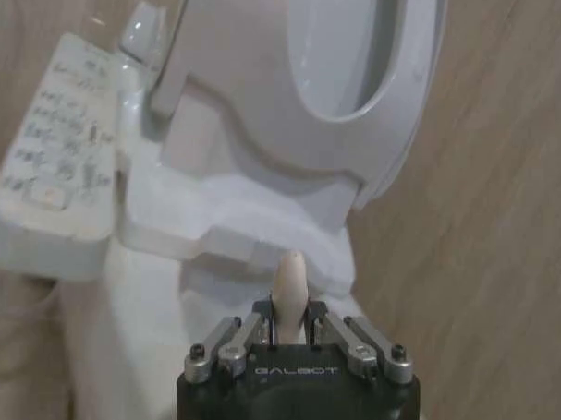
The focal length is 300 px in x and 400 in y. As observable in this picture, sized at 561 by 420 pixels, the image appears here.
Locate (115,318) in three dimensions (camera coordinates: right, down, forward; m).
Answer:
(-0.138, 0.068, 0.246)

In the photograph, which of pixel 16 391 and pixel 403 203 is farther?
pixel 403 203

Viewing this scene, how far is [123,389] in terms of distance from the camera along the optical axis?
223 mm

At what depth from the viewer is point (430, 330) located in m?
0.702

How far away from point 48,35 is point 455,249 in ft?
2.902

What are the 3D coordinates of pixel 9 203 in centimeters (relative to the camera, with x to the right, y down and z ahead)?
(-15.3, -0.3, 16.5)

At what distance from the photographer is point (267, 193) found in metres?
0.453

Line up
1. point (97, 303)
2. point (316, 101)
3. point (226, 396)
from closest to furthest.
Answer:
point (226, 396) < point (97, 303) < point (316, 101)

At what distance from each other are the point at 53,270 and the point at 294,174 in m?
0.324

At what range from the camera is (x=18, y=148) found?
0.196 metres

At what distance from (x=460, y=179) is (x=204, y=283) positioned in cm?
62.9

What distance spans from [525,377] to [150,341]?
0.667 meters

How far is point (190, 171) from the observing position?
37.1 cm

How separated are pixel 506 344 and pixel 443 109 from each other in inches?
17.41

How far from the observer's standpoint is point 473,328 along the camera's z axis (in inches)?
25.03

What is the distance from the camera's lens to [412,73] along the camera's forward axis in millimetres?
453

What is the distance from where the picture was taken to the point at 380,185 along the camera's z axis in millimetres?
518

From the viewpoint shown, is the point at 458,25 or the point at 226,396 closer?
the point at 226,396

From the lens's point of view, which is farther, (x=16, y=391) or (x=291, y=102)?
(x=16, y=391)

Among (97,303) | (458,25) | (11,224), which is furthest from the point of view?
(458,25)

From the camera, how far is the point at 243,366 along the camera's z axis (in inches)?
4.90

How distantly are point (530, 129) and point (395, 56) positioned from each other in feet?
1.309

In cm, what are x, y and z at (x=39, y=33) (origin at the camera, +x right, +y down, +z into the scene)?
(-41.8, -22.9, 51.2)
